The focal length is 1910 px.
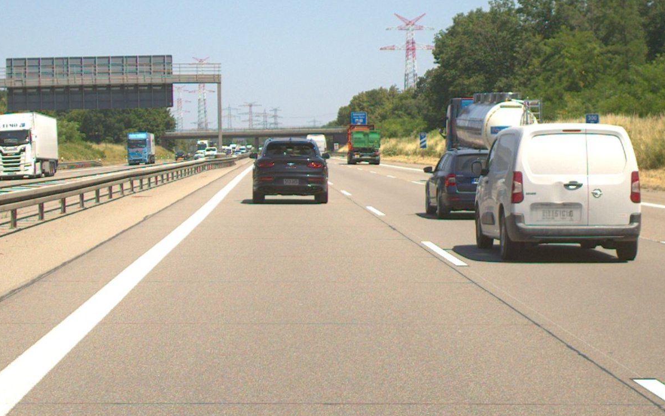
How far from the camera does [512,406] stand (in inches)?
443

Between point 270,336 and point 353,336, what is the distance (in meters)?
0.67

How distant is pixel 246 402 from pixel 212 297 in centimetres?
792

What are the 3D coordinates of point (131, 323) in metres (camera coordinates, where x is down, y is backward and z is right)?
(0.96, -16.12, -1.69)

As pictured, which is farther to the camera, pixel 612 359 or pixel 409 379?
pixel 612 359

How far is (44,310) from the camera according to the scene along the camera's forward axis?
57.2 ft

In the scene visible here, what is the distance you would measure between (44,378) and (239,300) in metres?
6.14

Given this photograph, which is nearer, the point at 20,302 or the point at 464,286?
the point at 20,302

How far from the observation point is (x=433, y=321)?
16500 millimetres

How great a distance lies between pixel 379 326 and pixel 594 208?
7.88 meters

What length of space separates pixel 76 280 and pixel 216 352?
7.15 metres

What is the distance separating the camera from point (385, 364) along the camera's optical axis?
13.4 meters

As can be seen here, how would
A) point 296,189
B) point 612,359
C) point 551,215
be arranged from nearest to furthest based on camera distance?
point 612,359, point 551,215, point 296,189

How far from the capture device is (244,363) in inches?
525

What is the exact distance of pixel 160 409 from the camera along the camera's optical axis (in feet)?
36.1

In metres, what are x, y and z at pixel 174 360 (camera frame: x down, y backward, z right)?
(1.06, -13.40, -1.10)

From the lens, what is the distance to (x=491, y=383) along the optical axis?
40.4ft

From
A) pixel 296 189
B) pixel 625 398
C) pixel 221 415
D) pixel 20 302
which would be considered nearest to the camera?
pixel 221 415

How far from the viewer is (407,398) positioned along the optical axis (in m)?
11.6

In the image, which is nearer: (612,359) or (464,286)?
(612,359)

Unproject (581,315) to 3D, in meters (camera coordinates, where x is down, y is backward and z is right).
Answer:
(0.96, -17.26, 2.23)

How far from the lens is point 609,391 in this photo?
12.0 meters

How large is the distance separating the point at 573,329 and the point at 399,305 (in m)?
2.59
